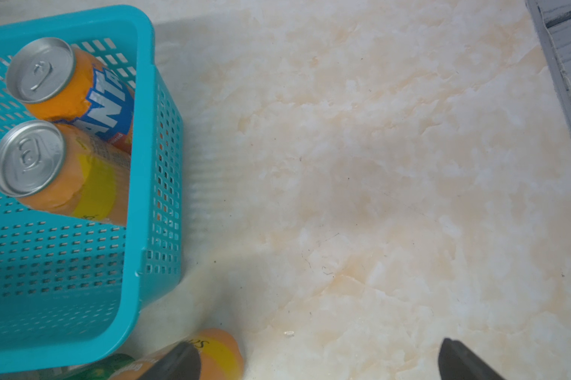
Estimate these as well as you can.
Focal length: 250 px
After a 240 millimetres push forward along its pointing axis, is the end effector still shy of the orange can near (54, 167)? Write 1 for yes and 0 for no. 0
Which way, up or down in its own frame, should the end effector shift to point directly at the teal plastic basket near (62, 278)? It's down.
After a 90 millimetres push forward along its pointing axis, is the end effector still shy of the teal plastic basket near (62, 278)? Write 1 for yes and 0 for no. 1
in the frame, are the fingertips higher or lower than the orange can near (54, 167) The fingertips are lower in the frame.
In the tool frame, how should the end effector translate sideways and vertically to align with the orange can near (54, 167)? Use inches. Move the gripper 7.3 inches left and 1.1 inches up.
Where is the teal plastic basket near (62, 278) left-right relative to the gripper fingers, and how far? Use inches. It's 11.3 inches left.
